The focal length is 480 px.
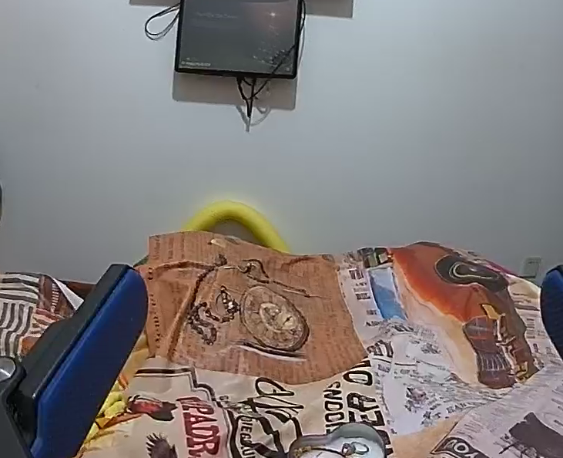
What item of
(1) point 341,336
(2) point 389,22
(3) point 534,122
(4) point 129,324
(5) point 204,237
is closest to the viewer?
(4) point 129,324

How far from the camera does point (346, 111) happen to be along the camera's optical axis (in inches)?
61.18

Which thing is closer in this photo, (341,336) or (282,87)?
(341,336)

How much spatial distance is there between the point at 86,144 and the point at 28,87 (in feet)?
1.002

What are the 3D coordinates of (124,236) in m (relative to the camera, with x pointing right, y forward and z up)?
(-0.564, 1.644, -0.042)

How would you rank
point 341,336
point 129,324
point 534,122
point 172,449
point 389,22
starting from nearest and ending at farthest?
point 129,324
point 172,449
point 341,336
point 389,22
point 534,122

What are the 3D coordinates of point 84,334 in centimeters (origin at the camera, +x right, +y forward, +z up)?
(-4.4, 9.8, -2.5)

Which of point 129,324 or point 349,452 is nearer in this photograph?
point 129,324

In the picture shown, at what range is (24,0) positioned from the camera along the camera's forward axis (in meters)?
1.368

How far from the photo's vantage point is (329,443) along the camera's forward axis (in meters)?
0.473

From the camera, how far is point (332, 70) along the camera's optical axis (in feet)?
4.953

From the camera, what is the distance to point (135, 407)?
0.509 meters

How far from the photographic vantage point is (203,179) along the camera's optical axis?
5.253 ft

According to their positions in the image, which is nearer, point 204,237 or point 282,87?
point 204,237

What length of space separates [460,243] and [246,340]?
4.077 feet

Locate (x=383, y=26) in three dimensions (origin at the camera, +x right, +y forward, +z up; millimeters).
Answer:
(339, 1469, 680)

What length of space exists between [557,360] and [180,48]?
4.333 ft

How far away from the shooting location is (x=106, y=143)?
1.543 m

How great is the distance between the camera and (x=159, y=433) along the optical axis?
1.545 feet

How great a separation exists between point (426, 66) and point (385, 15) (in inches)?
9.18

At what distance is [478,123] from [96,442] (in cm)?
158.8

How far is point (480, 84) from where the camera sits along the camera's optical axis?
154.8cm

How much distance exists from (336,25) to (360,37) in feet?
0.302
